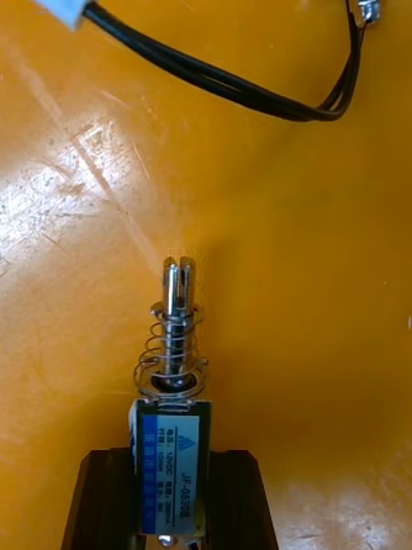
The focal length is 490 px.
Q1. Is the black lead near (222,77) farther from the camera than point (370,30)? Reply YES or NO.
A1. NO.

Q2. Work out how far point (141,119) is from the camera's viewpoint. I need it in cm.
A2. 9.5 centimeters.

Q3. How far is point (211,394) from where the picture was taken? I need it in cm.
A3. 10.5 centimeters.

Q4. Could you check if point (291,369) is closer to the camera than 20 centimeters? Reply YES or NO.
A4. YES.

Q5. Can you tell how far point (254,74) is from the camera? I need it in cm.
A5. 9.3 centimeters.

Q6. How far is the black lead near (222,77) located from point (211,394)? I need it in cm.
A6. 6.5 centimeters.

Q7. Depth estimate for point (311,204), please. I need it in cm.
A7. 9.7 centimeters.

